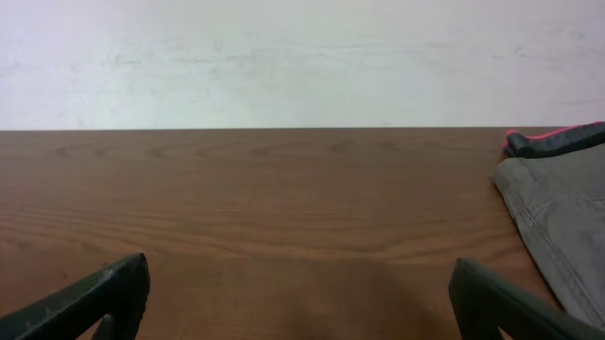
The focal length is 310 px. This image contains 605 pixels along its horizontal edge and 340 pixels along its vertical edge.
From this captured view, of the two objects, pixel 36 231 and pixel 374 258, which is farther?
pixel 36 231

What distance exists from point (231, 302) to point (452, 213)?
0.274 m

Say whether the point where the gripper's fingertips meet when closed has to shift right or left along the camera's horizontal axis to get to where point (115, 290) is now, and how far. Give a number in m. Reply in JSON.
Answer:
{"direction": "left", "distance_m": 0.047}

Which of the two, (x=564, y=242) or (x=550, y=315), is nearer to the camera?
(x=550, y=315)

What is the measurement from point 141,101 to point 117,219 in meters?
0.299

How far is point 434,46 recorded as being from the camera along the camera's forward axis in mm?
515

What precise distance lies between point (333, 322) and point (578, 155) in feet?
1.292

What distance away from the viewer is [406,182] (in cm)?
43.7

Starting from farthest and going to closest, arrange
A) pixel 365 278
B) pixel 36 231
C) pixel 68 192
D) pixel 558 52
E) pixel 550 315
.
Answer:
pixel 558 52, pixel 68 192, pixel 36 231, pixel 365 278, pixel 550 315

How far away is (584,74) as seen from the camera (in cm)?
51.7

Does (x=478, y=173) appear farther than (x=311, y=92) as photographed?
No

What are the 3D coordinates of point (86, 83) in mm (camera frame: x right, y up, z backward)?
(-422, 169, -602)

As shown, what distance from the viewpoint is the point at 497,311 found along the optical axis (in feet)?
0.242

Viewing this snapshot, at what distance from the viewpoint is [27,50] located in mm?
582

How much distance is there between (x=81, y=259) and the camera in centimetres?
34.1

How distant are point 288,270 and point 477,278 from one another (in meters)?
0.250

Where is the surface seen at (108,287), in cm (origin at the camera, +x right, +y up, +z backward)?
(-4.8, -3.0, -7.5)

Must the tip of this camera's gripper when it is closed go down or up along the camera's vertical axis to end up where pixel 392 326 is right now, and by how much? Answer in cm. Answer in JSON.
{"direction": "down", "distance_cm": 9.7}

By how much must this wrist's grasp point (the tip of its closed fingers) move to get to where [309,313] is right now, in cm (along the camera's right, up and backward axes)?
(0.9, -9.3, -17.5)

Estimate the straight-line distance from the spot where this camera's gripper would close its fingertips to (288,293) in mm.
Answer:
212

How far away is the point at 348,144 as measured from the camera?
21.67 inches

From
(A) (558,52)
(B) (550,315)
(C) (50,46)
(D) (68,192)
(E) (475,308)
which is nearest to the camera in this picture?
(B) (550,315)

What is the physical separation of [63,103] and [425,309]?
2.452ft

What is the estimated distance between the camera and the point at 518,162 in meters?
0.405

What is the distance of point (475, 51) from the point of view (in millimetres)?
514

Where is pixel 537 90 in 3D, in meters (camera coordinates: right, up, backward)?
(0.420, 0.139, -0.537)
